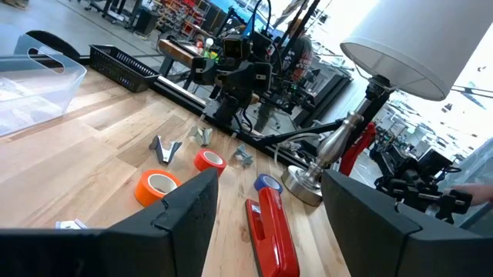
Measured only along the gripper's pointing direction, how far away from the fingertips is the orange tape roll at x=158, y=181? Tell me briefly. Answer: About 22.5 centimeters, forward only.
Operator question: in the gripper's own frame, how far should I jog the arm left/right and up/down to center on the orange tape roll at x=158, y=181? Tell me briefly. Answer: Move the gripper 14.3 centimeters left and 12.6 centimeters down.
